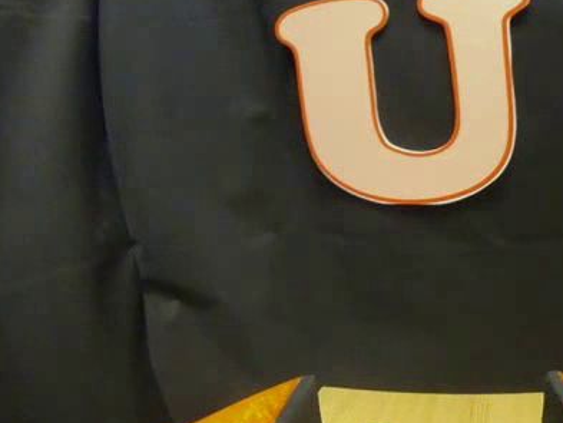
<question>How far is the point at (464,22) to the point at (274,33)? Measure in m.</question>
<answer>0.202</answer>
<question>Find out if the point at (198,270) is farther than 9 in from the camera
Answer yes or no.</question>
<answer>Yes.</answer>
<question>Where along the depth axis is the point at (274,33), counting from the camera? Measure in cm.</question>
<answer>45.6</answer>
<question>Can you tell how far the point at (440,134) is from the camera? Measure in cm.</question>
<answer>39.3</answer>
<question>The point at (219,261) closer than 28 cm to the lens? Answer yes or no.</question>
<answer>No.</answer>
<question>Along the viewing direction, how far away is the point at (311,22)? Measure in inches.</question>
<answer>16.7</answer>
